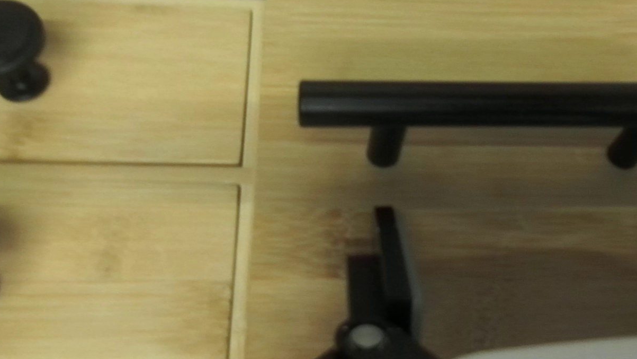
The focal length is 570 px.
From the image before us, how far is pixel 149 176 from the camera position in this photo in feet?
0.619

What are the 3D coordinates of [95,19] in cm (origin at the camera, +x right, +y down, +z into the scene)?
(-8.2, -5.9, 22.2)

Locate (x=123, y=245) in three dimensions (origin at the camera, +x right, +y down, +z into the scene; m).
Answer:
(-0.059, 0.020, 0.177)

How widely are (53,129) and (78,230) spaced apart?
0.039m

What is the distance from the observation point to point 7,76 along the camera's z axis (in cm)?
18.6

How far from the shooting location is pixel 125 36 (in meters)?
0.218

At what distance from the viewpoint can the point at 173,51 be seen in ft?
0.703

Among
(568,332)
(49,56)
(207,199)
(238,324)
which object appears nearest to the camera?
(568,332)

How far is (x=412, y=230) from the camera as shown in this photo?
15.5 centimetres

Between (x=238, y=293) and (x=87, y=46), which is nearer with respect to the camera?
(x=238, y=293)

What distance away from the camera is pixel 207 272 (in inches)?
6.77

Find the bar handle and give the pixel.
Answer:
(533,105)

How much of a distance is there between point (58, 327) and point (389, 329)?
10.7 cm

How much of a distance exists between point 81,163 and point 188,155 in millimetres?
34

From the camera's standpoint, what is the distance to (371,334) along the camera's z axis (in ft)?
0.342

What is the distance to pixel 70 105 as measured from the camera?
201 millimetres

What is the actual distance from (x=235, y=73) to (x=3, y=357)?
0.115 m

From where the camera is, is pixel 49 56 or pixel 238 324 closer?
pixel 238 324
